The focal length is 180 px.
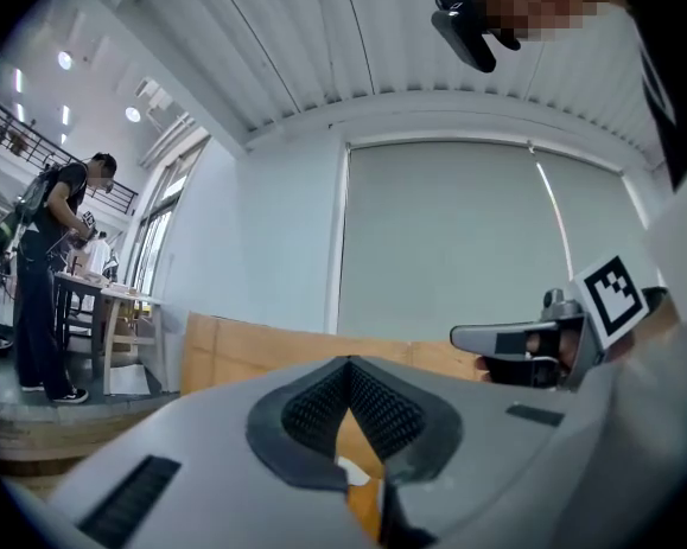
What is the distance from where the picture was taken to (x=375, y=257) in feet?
3.70

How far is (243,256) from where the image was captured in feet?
4.01

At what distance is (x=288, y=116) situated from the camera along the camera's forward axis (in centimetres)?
134.5

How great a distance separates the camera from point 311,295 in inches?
39.61

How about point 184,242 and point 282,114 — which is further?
point 184,242

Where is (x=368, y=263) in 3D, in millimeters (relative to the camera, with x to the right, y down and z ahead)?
(159, -68, 1130)

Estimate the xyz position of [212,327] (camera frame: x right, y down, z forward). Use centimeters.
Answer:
(-91.8, 38.6, 107.9)

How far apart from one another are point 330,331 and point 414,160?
1.40 m

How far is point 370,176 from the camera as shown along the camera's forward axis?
127.6cm

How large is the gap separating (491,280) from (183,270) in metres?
2.56

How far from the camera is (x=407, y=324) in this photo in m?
0.99

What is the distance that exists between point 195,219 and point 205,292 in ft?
3.05

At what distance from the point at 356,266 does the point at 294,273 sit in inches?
15.44

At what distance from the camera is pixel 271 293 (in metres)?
1.09

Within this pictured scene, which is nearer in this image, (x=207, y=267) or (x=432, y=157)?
(x=432, y=157)

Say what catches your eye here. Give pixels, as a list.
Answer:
- orange pillow [366, 497]

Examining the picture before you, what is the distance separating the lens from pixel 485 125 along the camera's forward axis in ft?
3.15

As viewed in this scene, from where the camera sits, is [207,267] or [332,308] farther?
[207,267]
